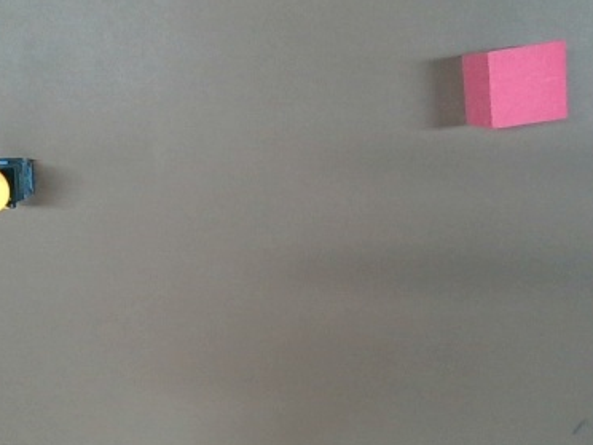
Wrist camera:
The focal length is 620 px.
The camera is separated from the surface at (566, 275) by 60 centimetres.
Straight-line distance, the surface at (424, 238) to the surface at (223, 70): 24 centimetres.
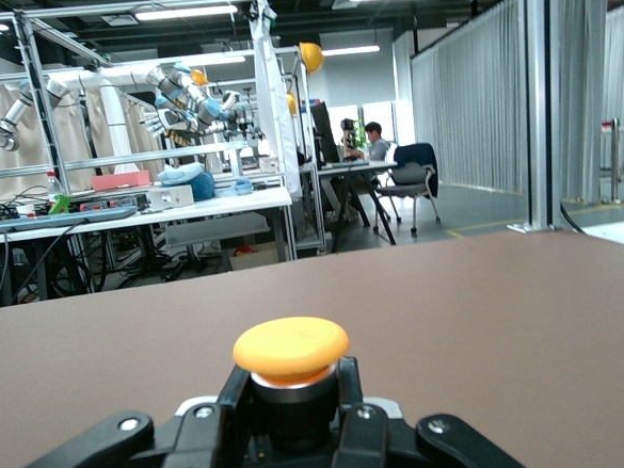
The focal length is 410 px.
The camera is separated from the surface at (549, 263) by 48 centimetres.
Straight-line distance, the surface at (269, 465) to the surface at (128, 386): 26 centimetres.
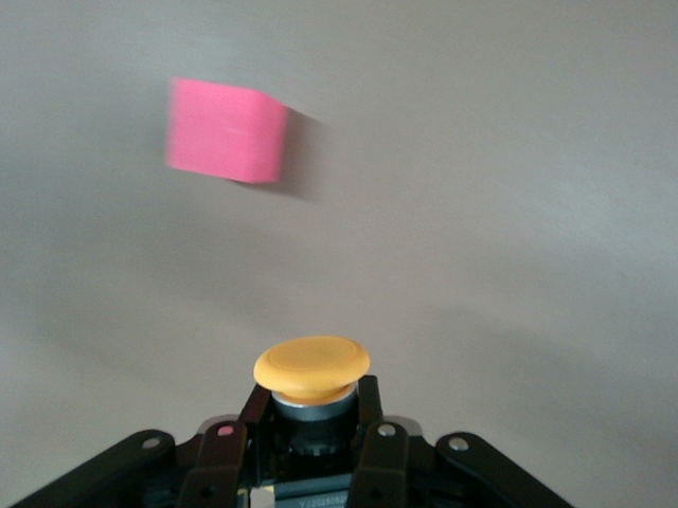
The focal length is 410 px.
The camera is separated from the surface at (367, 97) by 30 centimetres.
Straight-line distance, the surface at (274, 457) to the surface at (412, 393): 24 centimetres.
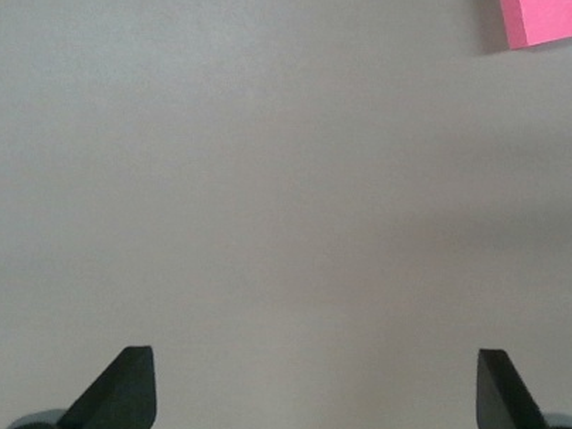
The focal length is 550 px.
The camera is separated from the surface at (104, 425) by 13 centimetres.
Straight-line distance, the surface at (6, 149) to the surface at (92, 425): 58 centimetres.
